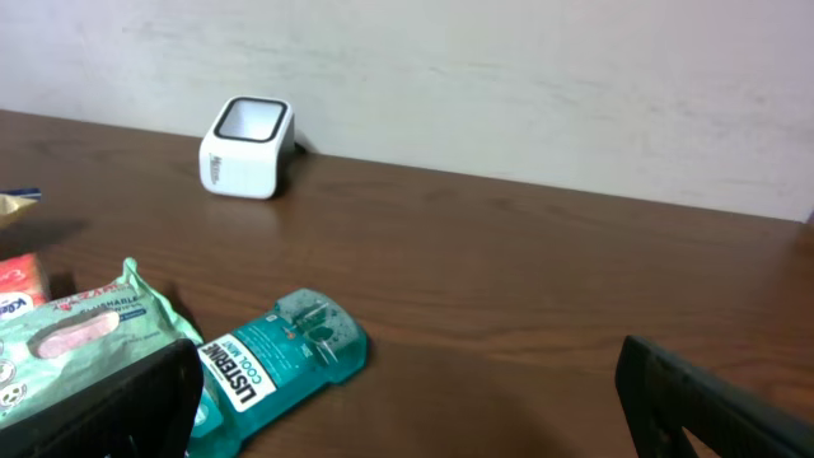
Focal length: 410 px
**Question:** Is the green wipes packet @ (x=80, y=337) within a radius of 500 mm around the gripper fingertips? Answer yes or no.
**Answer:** yes

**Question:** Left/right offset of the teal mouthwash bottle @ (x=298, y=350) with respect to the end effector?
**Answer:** 68 mm left

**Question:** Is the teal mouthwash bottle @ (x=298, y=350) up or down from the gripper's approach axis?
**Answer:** down

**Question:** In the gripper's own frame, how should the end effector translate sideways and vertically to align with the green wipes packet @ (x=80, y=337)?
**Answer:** 196 mm left; 93 mm down

